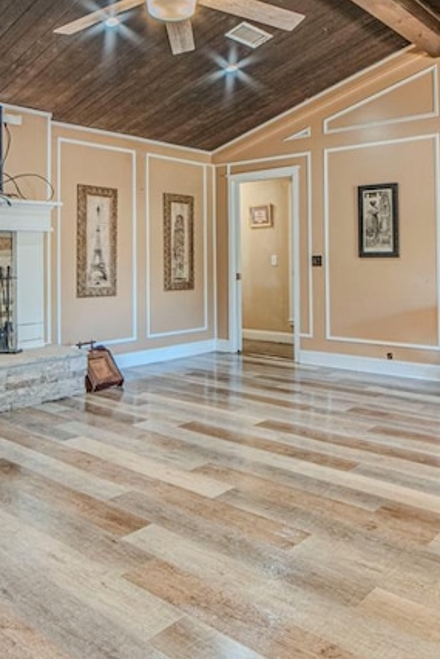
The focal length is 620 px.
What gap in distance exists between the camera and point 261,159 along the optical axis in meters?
7.06

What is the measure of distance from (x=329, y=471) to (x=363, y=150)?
3737 millimetres

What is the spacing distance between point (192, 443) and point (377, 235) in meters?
3.20

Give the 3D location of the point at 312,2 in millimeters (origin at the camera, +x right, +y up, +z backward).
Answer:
(711, 2535, -4490)

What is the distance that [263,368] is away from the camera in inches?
264

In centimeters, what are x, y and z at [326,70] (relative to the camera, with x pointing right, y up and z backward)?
(104, 258, -585)

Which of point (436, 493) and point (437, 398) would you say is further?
point (437, 398)

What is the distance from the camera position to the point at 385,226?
20.1 feet

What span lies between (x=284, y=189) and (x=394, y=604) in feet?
22.1

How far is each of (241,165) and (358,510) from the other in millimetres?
5031

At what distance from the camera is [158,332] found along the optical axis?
715 centimetres

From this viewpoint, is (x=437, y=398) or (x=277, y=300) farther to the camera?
(x=277, y=300)

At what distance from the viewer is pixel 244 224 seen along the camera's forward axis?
8965 mm

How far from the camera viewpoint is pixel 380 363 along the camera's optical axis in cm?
636

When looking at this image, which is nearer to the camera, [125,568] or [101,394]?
[125,568]

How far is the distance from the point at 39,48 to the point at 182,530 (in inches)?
138

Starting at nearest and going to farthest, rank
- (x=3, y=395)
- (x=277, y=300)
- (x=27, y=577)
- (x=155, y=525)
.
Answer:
(x=27, y=577) → (x=155, y=525) → (x=3, y=395) → (x=277, y=300)

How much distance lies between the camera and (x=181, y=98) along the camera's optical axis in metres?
5.79

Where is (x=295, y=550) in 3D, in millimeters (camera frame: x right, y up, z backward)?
(296, -867, -2741)

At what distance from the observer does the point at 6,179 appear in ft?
17.4

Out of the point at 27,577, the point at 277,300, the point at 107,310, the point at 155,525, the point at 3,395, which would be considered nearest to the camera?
the point at 27,577

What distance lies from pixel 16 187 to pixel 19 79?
1.02 metres

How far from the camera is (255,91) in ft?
19.7
